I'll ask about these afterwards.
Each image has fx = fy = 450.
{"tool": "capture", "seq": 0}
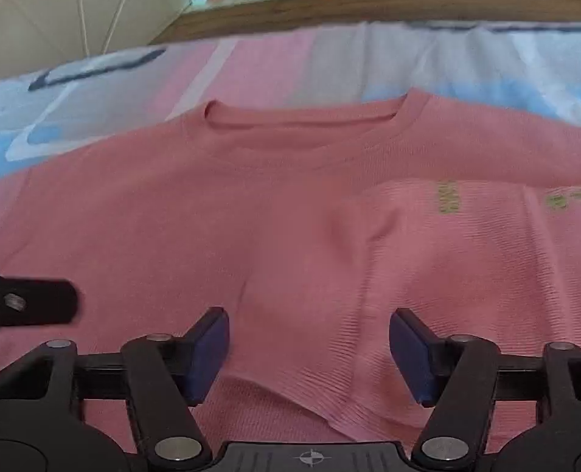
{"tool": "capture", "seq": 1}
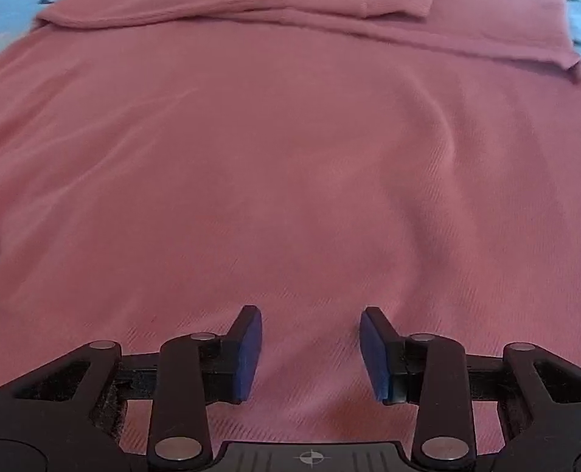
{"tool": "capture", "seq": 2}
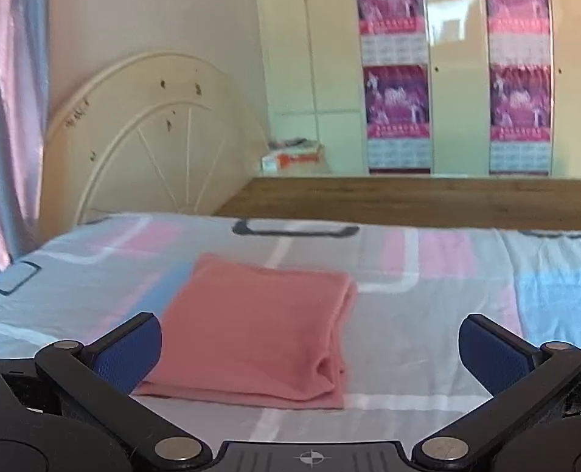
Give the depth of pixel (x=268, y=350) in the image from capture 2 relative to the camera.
524mm.
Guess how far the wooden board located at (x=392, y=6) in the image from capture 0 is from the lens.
1486mm.
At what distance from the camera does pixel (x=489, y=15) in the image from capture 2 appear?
2199mm.
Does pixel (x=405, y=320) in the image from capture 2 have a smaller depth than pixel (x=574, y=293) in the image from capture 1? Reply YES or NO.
NO.
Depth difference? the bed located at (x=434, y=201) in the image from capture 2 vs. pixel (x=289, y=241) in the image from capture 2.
1090mm.
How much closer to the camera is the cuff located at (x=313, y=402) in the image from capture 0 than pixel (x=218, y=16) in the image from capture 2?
1953mm.
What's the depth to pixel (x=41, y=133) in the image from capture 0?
451mm.
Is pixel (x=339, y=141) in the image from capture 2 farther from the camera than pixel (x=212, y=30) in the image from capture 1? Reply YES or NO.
YES.
